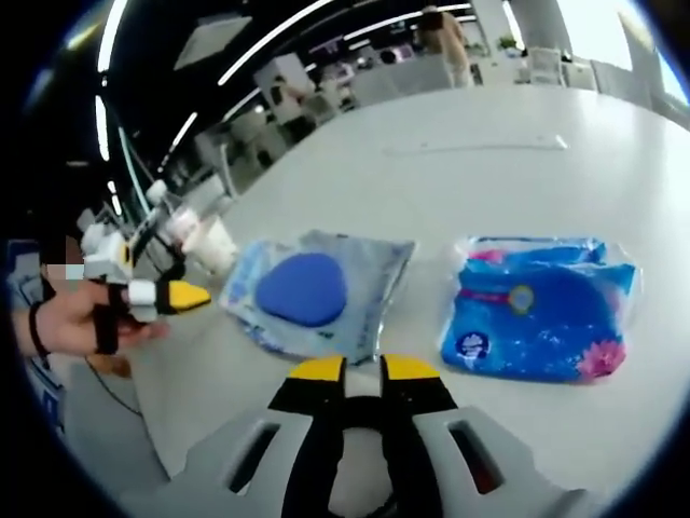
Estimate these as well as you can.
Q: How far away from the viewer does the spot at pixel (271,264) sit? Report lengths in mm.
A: ~255 mm.
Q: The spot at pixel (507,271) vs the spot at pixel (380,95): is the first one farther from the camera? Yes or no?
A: No.
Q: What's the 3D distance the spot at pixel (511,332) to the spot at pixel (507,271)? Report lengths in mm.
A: ~37 mm.
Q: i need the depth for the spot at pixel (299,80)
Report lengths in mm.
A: ~2798 mm.
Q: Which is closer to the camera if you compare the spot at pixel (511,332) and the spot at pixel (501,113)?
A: The spot at pixel (511,332).
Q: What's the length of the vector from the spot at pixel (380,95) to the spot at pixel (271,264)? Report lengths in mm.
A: ~938 mm.
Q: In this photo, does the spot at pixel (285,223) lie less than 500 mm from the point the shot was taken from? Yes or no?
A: Yes.
